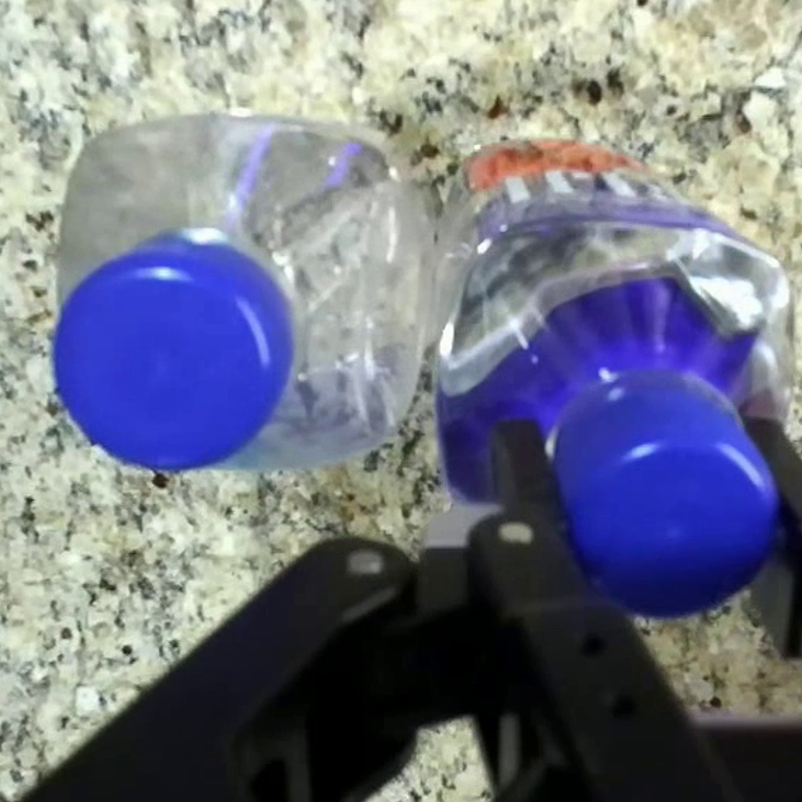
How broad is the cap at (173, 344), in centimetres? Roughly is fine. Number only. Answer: 3
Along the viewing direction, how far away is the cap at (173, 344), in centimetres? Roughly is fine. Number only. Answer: 13
